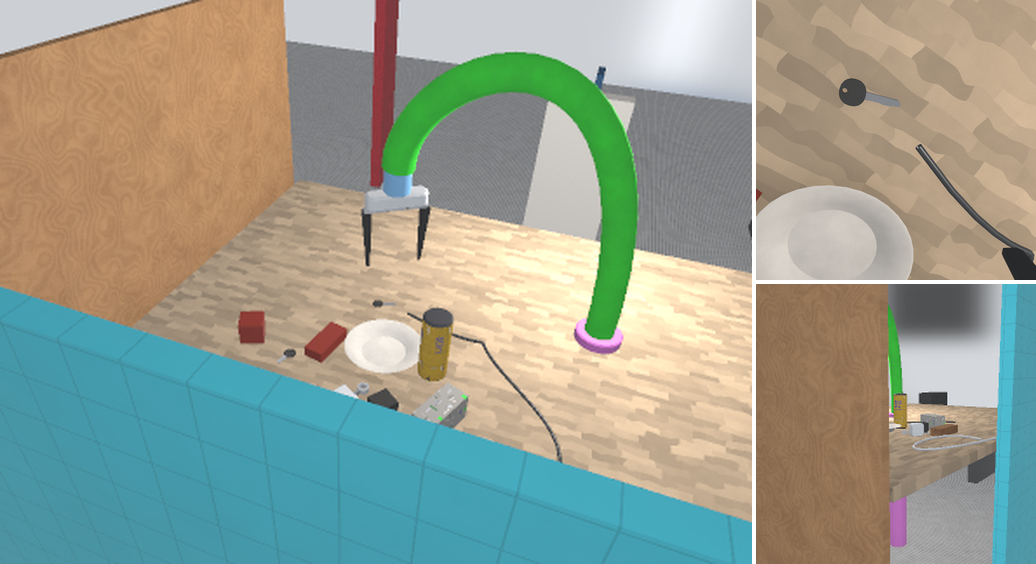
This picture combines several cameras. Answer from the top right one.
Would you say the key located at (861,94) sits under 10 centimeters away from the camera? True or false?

false

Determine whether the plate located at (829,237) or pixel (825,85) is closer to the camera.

pixel (825,85)

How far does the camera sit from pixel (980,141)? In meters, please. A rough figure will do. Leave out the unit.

0.23

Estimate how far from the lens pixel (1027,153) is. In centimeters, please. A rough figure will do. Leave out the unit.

24

